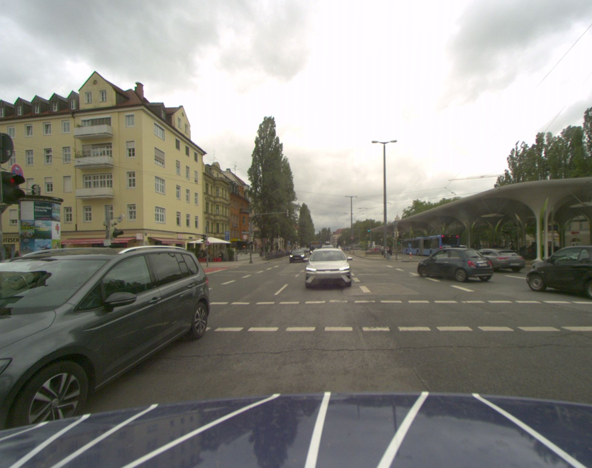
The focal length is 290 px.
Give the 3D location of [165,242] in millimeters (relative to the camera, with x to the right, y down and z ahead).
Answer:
(-14718, 1124, 35436)

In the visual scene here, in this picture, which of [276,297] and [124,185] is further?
[124,185]

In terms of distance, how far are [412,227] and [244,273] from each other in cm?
5057

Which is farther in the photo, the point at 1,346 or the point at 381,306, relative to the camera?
the point at 381,306

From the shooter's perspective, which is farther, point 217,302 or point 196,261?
point 196,261

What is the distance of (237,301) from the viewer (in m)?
9.67

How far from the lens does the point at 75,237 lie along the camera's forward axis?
37111mm

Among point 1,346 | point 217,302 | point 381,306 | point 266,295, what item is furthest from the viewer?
point 266,295

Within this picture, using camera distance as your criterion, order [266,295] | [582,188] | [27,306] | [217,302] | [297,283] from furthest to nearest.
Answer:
[582,188] > [297,283] > [266,295] > [217,302] > [27,306]

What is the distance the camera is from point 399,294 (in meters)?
9.57

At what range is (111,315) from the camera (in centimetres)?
319

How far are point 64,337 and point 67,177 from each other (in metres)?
43.6

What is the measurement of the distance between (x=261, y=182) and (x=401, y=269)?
149ft

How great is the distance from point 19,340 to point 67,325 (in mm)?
303

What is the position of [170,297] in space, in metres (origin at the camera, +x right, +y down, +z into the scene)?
(-1.82, 0.96, 4.51)

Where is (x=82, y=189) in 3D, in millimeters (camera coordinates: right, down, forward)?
(-23829, -4936, 36155)

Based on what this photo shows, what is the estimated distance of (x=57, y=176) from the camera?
3817 centimetres

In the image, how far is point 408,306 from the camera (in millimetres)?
7640

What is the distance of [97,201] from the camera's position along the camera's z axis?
119ft

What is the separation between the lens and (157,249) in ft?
131

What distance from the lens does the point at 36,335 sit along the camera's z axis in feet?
8.85

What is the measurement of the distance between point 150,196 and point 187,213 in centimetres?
883

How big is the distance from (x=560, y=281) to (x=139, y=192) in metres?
37.4
